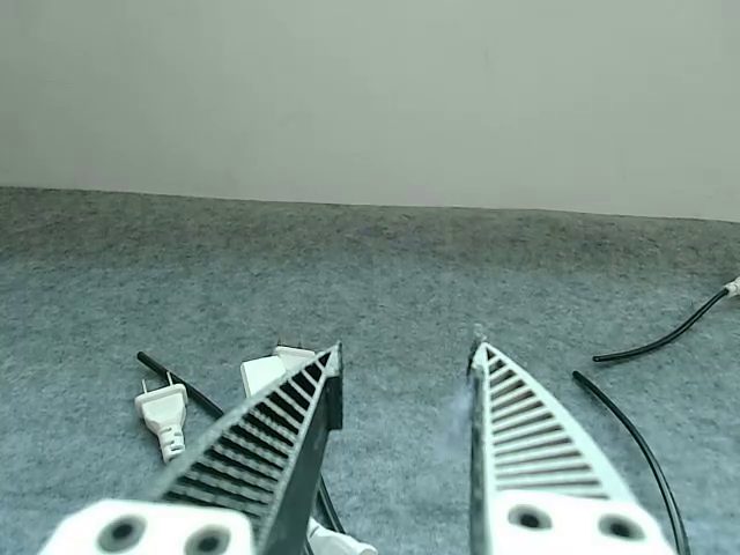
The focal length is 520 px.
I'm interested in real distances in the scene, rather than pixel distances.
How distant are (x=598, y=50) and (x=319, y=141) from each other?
227mm

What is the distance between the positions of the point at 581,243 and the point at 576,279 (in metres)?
0.056

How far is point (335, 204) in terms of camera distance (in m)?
0.455

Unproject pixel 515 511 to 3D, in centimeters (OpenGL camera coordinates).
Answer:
(2.1, -3.3, -7.5)

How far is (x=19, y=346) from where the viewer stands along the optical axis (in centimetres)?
29.2

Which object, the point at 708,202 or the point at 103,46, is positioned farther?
the point at 708,202

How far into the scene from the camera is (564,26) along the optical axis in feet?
1.268

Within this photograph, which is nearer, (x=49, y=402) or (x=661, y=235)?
(x=49, y=402)

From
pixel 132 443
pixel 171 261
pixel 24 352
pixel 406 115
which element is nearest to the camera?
pixel 132 443

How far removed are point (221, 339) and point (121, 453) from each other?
3.34 inches

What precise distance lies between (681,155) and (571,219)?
4.03 inches

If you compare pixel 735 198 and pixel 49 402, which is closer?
pixel 49 402

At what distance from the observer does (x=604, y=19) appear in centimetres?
38.4

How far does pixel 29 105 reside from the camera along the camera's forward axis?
1.362ft

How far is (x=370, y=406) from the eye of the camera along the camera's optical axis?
0.273 meters

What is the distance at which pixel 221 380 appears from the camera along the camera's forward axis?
0.281 metres

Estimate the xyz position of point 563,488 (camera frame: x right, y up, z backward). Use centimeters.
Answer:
(3.1, -3.3, -8.3)

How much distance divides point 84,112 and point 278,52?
0.165m

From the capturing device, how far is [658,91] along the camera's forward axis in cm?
41.4

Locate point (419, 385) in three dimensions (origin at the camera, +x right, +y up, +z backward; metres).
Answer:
(0.027, -0.058, -0.287)

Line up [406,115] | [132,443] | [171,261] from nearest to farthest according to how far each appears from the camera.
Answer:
[132,443] < [171,261] < [406,115]

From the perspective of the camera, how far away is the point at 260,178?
458 millimetres
